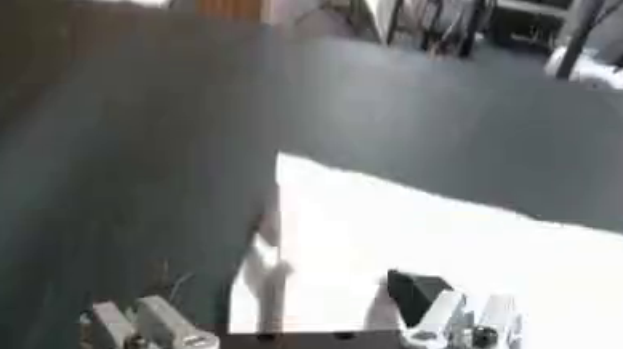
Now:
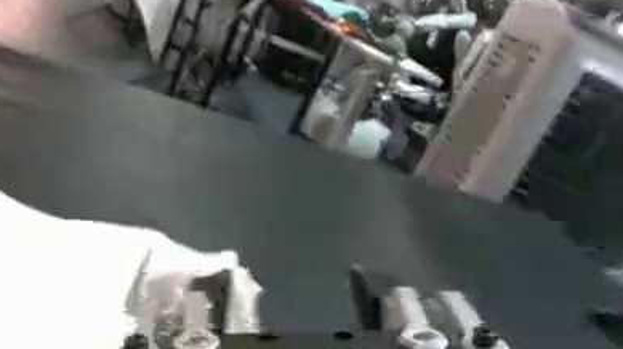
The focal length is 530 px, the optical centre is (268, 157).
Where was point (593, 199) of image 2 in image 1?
out of view
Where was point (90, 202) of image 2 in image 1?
out of view
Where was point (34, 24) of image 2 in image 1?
hidden
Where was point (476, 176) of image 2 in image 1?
out of view
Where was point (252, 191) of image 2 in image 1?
out of view
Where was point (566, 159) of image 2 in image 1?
out of view
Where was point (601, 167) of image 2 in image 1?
out of view
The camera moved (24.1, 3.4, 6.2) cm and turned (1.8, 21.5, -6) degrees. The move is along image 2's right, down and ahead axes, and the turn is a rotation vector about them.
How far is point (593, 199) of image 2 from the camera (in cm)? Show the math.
Match in image 1: out of view, so can't triangulate
Depth ~ 149.7 cm
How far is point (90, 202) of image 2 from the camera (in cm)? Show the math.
Match in image 1: out of view, so can't triangulate
Depth ~ 37.6 cm
